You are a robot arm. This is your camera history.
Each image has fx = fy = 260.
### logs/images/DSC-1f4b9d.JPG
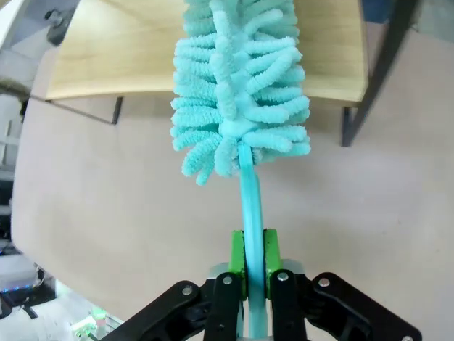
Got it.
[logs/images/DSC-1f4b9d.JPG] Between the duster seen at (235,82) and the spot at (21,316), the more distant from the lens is the spot at (21,316).
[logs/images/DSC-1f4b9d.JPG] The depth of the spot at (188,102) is 154 millimetres.
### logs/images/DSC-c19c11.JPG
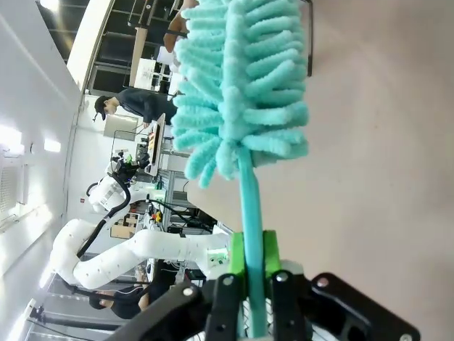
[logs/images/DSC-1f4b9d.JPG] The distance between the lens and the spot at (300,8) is 192 millimetres.
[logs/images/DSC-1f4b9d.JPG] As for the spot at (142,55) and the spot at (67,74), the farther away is the spot at (67,74).
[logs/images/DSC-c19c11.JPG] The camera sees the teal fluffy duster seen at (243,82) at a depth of 133 millimetres.
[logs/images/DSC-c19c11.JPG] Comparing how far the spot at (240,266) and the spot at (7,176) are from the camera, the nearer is the spot at (240,266).
